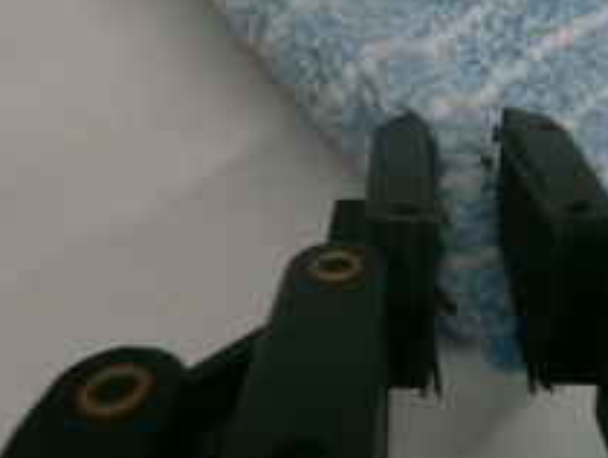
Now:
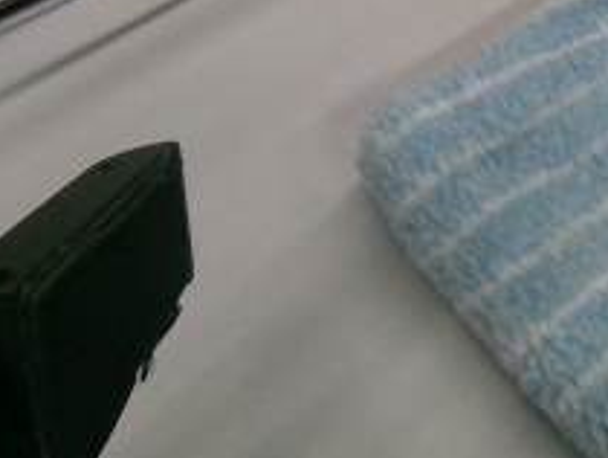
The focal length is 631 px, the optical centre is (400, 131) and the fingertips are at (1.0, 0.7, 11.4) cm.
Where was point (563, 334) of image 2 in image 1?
out of view
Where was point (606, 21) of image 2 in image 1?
out of view
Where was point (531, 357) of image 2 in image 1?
out of view
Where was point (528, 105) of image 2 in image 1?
out of view
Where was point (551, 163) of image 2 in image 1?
out of view
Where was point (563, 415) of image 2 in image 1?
[271, 48]
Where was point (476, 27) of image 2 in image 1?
out of view
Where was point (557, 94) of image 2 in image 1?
out of view
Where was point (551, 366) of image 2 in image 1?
out of view
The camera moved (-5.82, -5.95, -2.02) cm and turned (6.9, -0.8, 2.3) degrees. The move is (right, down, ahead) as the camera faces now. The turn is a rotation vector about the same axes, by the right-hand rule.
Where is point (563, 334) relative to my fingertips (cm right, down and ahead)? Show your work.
Match in image 1: out of view, so can't triangulate
Estimated depth ≈ 14.0 cm
Right of the camera = (x − centre x) × depth / focal length = (563 − 400) × 14.0 / 631 = 3.6 cm
Down from the camera = (y − centre y) × depth / focal length = (334 − 131) × 14.0 / 631 = 4.5 cm
Offset = (right, down, depth) − fingertips = (3.6, 4.5, 14.0) − (1.0, 0.7, 11.4) = (2.6, 3.8, 2.6) cm
Between the fingers? no
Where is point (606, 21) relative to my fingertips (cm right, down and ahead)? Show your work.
Match in image 1: out of view, so can't triangulate
Estimated depth ≈ 18.2 cm
Right of the camera = (x − centre x) × depth / focal length = (606 − 400) × 18.2 / 631 = 5.9 cm
Down from the camera = (y − centre y) × depth / focal length = (21 − 131) × 18.2 / 631 = -3.2 cm
Offset = (right, down, depth) − fingertips = (5.9, -3.2, 18.2) − (1.0, 0.7, 11.4) = (4.9, -3.9, 6.8) cm
Between the fingers? no
